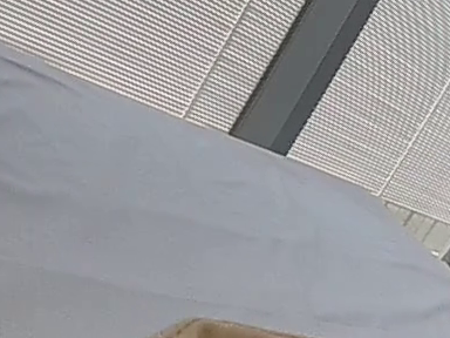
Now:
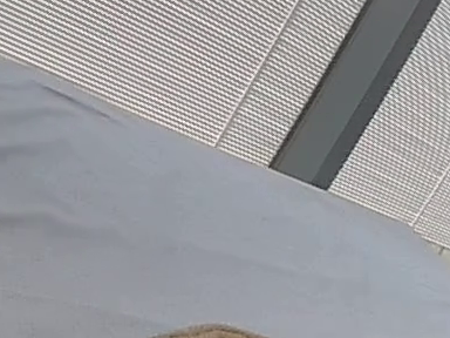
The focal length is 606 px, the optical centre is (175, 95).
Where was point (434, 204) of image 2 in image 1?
[397, 166]
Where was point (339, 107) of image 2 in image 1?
[302, 71]
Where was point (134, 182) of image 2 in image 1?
[93, 147]
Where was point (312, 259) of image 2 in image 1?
[268, 220]
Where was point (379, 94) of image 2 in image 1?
[341, 58]
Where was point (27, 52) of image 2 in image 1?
out of view
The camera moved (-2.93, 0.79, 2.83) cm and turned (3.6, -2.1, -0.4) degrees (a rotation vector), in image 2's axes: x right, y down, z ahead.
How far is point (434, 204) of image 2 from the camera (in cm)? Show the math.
In image 1: (397, 166)
Lens distortion: too large to triangulate
Estimated depth ≈ 170.1 cm
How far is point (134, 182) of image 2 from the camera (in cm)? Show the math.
In image 1: (93, 147)
Lens distortion: small
Without the rotation = (93, 147) rotated by (-3.6, 2.1, 0.4) degrees = (115, 185)
Shift in x = 115 - 134 = -19 px
Pixels from centre = 115 - 175 = -60 px
Depth = (focal length × move right - pixels from centre × move ahead) / shift = (606 × (-2.93) - (-60) × 2.83) / (-19) = (-1775.58 - (-169.8)) / (-19) = -1605.78 / (-19) = 84.5 cm
